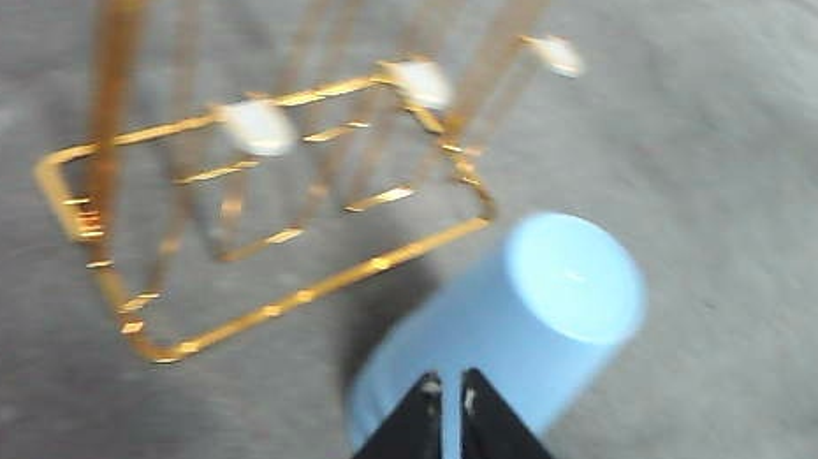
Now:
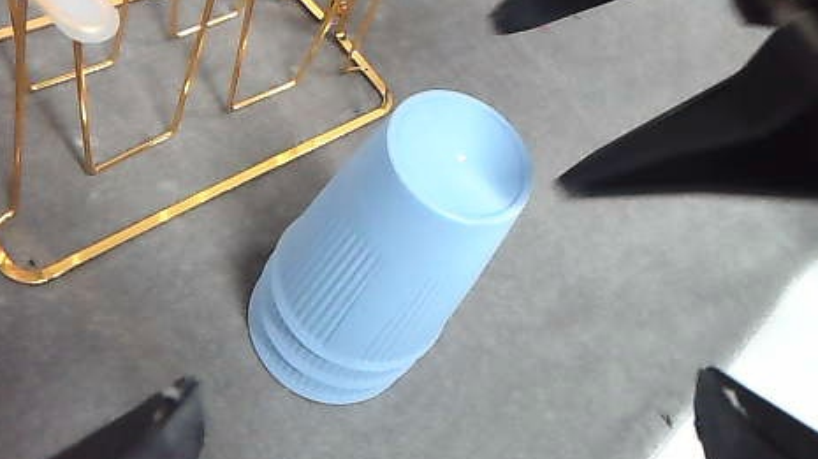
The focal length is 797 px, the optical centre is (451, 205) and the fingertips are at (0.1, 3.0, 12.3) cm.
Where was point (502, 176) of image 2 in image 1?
[612, 297]
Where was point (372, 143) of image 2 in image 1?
[490, 256]
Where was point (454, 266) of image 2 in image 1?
[559, 379]
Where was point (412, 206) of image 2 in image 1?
[526, 319]
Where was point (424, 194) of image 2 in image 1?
[539, 309]
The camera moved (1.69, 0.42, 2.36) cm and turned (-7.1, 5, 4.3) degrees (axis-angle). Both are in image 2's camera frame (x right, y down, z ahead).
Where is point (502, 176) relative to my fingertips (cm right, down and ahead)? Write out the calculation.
Match in image 1: (612, 297)
Lens distortion: small
Corrected for the turn = (612, 297) rotated by (7.1, -5, -4.3) degrees = (543, 188)
Disparity in x = 543 − 502 = 41 px
Pixels from centre = 543 − 451 = 92 px
Depth = (focal length × move right − pixels from centre × move ahead) / disparity = (797 × 1.69 − 92 × 2.36) / 41 = (1346.93 − 217.12) / 41 = 1129.81 / 41 = 27.6 cm
Right of the camera = (x − centre x) × depth / focal length = (502 − 451) × 27.6 / 797 = 1.8 cm
Down from the camera = (y − centre y) × depth / focal length = (176 − 205) × 27.6 / 797 = -1.0 cm
From the fingertips = (right, down, depth) − fingertips = (1.8, -1.0, 27.6) − (0.1, 3.0, 12.3) = (1.7, -4.0, 15.3) cm
Would closing now pinch that exact spot? no
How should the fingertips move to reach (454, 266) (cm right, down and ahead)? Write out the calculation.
Match in image 1: (559, 379)
Lens distortion: small
Corrected for the turn = (559, 379) rotated by (7.1, -5, -4.3) degrees = (496, 271)
Disparity in x = 496 − 454 = 42 px
Pixels from centre = 496 − 451 = 45 px
Depth = (focal length × move right − pixels from centre × move ahead) / disparity = (797 × 1.69 − 45 × 2.36) / 42 = (1346.93 − 106.2) / 42 = 1240.73 / 42 = 29.5 cm
Right of the camera = (x − centre x) × depth / focal length = (454 − 451) × 29.5 / 797 = 0.1 cm
Down from the camera = (y − centre y) × depth / focal length = (266 − 205) × 29.5 / 797 = 2.3 cm
From the fingertips = (right, down, depth) − fingertips = (0.1, 2.3, 29.5) − (0.1, 3.0, 12.3) = (0.0, -0.7, 17.2) cm
Would closing now pinch that exact spot? no
